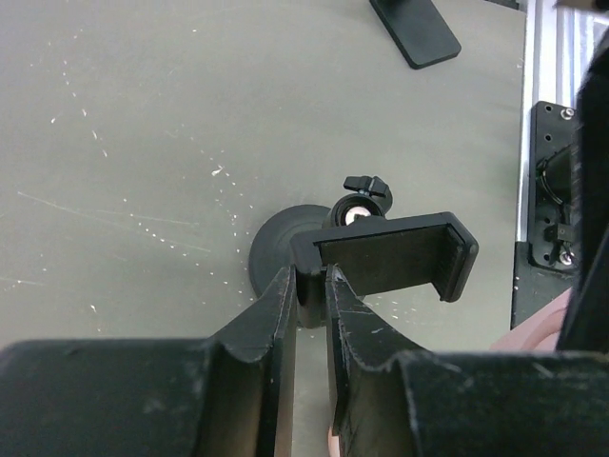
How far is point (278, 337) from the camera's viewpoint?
0.265ft

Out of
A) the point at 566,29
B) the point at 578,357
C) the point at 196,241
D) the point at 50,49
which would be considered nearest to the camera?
the point at 578,357

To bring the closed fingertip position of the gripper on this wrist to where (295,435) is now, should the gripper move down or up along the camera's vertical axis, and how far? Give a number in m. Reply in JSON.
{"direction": "down", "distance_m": 0.151}

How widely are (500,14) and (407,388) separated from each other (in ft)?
1.898

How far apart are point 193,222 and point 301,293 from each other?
231 millimetres

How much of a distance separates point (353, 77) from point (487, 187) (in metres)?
0.189

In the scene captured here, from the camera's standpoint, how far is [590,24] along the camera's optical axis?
0.486 metres

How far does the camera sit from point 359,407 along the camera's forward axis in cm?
5.6

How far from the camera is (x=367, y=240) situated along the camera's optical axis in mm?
151

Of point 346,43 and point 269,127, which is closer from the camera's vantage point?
point 269,127

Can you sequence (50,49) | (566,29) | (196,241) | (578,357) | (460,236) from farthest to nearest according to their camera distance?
(566,29), (50,49), (196,241), (460,236), (578,357)

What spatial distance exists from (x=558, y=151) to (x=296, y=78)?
0.937 ft

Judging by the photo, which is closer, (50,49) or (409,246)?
(409,246)

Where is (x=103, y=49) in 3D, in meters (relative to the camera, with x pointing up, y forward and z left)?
(0.188, 0.384, 0.215)

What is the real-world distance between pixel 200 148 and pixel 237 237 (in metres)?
0.099

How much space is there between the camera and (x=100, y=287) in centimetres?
31.7

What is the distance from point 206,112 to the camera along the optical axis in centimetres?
37.8

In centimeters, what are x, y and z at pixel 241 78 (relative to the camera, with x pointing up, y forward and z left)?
(16.0, 39.5, 7.3)

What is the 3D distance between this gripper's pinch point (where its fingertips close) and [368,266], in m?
0.026

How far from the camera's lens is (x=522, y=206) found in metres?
0.394

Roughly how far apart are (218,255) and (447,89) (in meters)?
0.318

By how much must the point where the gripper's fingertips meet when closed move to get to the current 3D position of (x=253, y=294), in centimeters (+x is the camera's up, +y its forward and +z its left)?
(-3.9, 18.3, 5.1)

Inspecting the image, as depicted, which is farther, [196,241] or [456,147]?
[456,147]

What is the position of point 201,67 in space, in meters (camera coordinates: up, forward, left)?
(0.172, 0.392, 0.115)

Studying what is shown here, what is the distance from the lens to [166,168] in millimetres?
355

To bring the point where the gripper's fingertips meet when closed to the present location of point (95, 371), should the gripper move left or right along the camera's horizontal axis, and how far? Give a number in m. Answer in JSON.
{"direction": "left", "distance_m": 0.020}

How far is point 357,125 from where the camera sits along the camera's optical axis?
15.63 inches
